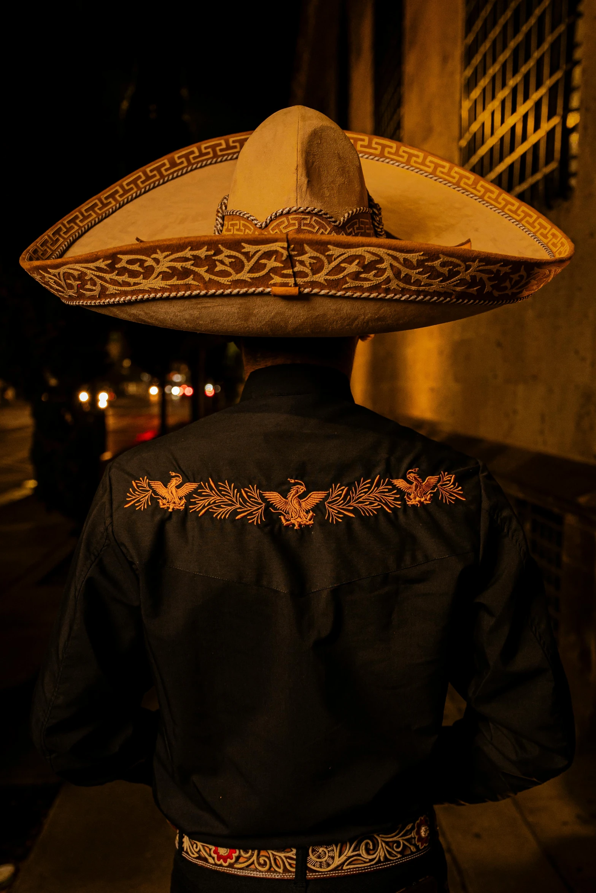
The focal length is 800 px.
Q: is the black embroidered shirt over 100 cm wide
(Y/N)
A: N
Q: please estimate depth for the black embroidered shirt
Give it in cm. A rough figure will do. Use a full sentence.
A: The camera's distance to the black embroidered shirt comes out to 86 cm.
